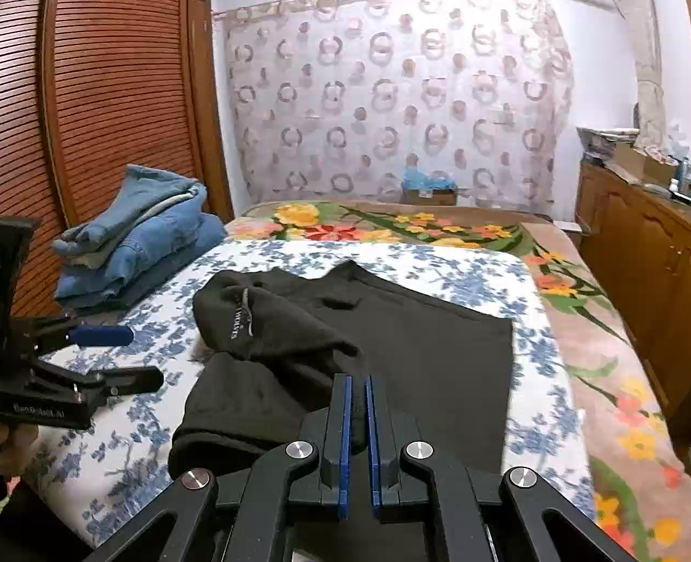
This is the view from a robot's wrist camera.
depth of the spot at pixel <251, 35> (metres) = 1.84
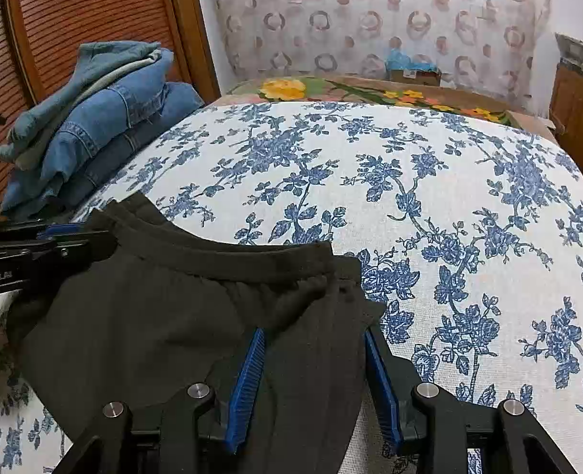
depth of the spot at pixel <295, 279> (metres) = 0.15
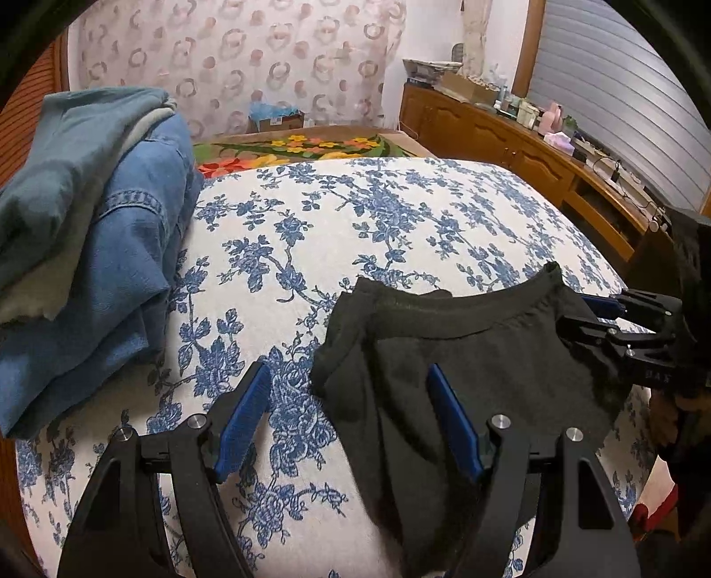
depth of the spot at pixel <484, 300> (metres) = 0.17
